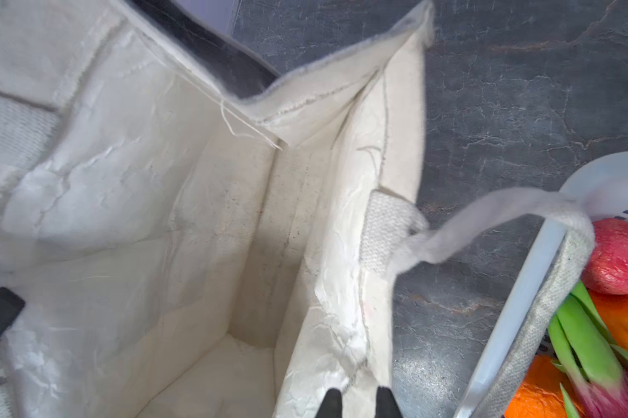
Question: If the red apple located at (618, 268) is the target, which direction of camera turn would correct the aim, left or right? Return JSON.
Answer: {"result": "right"}

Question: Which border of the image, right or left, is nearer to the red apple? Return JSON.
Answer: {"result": "right"}

